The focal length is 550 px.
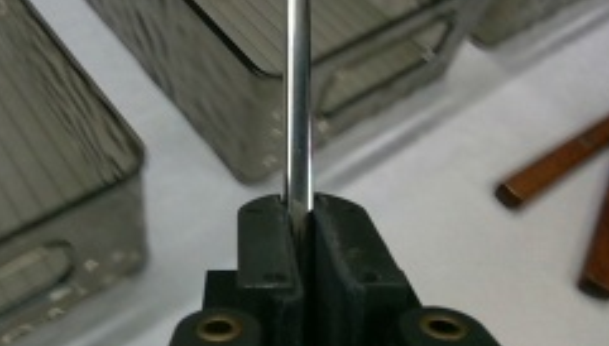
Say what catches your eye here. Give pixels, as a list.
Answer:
- metal chopstick (299, 51)

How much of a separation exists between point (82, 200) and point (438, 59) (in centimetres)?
20.6

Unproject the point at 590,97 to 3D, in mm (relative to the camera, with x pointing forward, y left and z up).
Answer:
(344, -168, 44)

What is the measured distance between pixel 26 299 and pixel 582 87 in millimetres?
325

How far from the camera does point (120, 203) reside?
0.580ft

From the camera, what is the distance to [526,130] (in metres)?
0.320

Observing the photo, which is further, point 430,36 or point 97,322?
point 430,36

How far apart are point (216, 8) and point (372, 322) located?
291 millimetres

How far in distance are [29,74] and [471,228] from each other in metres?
0.231

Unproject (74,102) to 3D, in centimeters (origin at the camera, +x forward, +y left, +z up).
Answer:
(21.2, 9.2, 2.8)

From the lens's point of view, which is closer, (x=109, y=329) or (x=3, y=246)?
(x=3, y=246)

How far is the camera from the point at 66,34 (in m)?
0.299

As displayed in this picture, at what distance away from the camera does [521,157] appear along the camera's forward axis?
0.307 m

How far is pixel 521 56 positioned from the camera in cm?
35.4

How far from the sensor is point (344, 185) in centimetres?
27.6

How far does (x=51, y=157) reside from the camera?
0.825 ft

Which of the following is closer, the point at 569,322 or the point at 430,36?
the point at 569,322

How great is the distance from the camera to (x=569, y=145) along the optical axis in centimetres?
30.4
